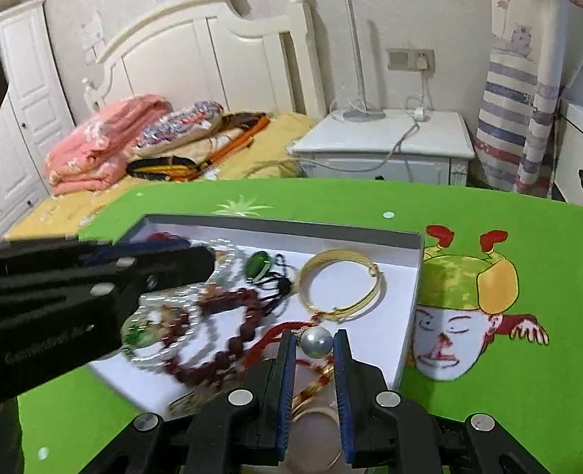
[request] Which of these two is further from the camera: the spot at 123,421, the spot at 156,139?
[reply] spot at 156,139
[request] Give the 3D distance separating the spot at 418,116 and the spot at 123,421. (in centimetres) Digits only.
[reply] 104.2
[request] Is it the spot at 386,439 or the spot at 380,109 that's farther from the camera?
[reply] spot at 380,109
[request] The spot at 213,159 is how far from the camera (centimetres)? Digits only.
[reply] 96.3
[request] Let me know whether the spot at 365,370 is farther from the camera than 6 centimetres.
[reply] Yes.
